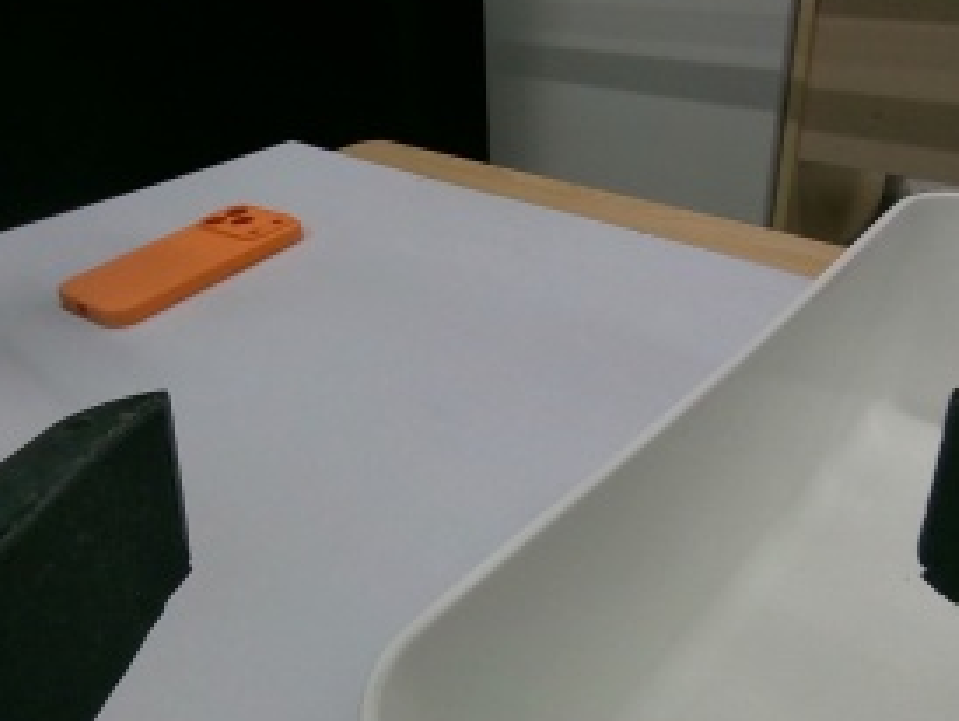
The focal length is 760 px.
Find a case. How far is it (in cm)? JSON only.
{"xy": [180, 264], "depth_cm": 48.3}
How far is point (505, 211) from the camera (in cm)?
54.7
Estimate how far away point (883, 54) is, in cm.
127.2
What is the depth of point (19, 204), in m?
1.049
